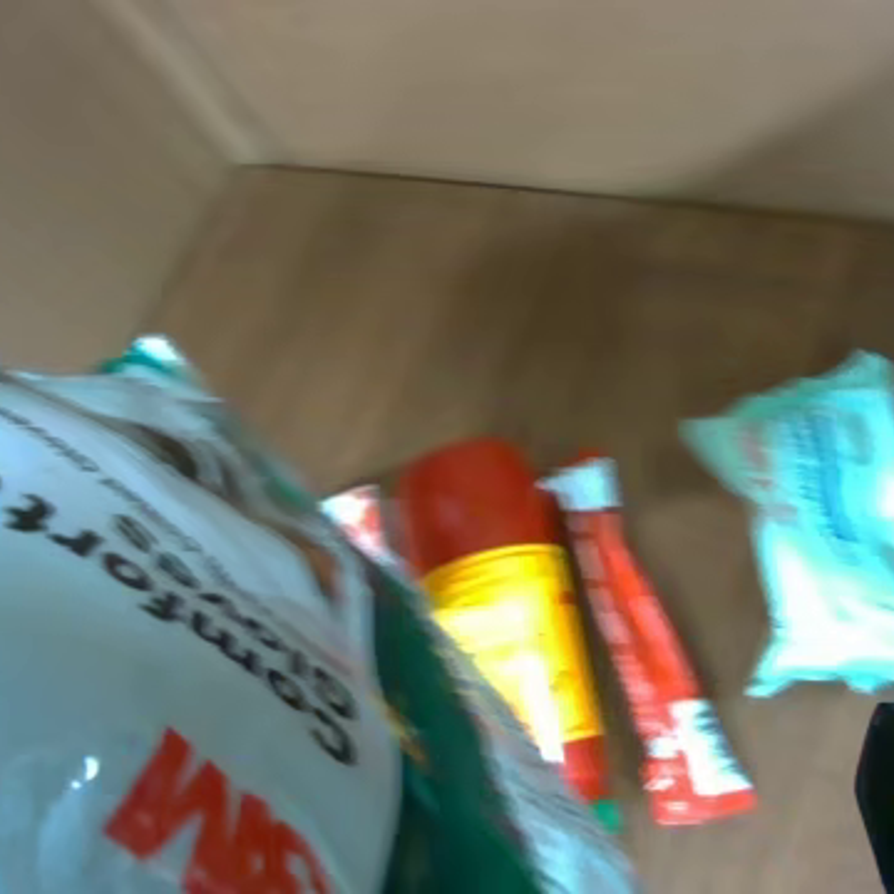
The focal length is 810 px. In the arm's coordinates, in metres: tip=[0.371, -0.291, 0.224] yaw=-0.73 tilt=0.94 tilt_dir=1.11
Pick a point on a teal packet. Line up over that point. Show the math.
Teal packet: pixel (808, 448)
Where the gripper would land: (698, 809)
Error right in the picture ≈ 0.058 m
Error up in the picture ≈ 0.120 m
Picture right, in the arm's axes = (cos(yaw), sin(yaw)) = (cos(-0.73), sin(-0.73)) = (0.745, -0.667)
Picture up, in the arm's axes = (-sin(yaw), cos(yaw)) = (0.667, 0.745)
Move = error right × picture right + error up × picture up = 0.058 × (0.745, -0.667) + 0.120 × (0.667, 0.745) = (0.123, 0.051) m
Goal = tip + move = (0.371, -0.291) + (0.123, 0.051) = (0.494, -0.240) m
Length of the move = √(0.123² + 0.051²) = 0.133 m
Lined up before moving (within 0.02 m)? 0.133 ≥ 0.02, so no
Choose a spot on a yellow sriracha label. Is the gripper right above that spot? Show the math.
Yellow sriracha label: pixel (497, 592)
Where the gripper would land: (698, 809)
Error right in the picture ≈ -0.060 m
Error up in the picture ≈ 0.074 m
Picture right, in the arm's axes = (cos(yaw), sin(yaw)) = (cos(-0.73), sin(-0.73)) = (0.745, -0.667)
Picture up, in the arm's axes = (-sin(yaw), cos(yaw)) = (0.667, 0.745)
Move = error right × picture right + error up × picture up = -0.060 × (0.745, -0.667) + 0.074 × (0.667, 0.745) = (0.005, 0.095) m
Goal = tip + move = (0.371, -0.291) + (0.005, 0.095) = (0.376, -0.196) m
Length of the move = √(0.005² + 0.095²) = 0.095 m
Lined up (within 0.02 m)? 0.095 ≥ 0.02, so no
